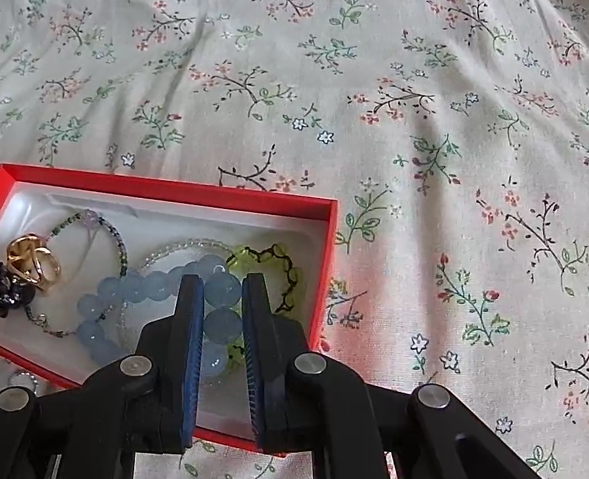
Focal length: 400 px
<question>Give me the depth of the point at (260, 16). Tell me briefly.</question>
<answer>Approximately 30.4 centimeters.</answer>
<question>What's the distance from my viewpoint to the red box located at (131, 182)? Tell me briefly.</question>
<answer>16.1 centimeters or so.</answer>
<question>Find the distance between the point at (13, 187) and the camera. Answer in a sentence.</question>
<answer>That's 18.0 centimeters.</answer>
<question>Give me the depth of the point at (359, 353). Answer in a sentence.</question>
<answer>It's roughly 18.0 centimeters from the lens.</answer>
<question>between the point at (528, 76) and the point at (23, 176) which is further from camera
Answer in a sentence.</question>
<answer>That's the point at (528, 76).</answer>
